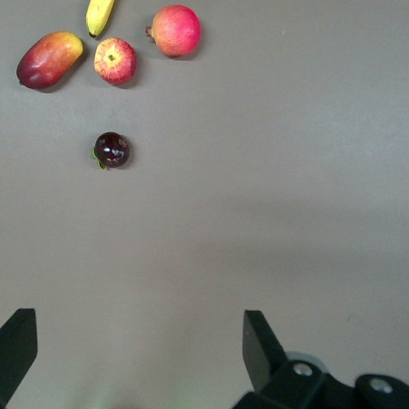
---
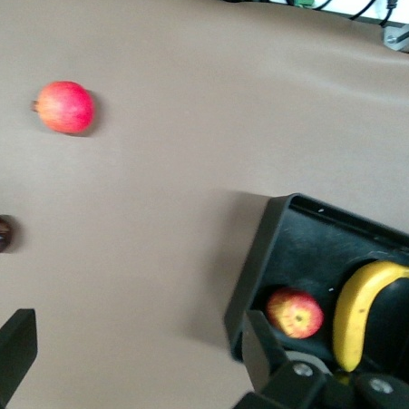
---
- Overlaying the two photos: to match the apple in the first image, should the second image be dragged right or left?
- Left
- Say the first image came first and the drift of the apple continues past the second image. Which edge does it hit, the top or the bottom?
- The bottom
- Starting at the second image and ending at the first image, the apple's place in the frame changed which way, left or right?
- Left
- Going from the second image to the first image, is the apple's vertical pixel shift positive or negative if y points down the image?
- Negative
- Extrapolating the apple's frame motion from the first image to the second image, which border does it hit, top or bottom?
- Bottom
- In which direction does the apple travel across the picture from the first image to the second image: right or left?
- Right
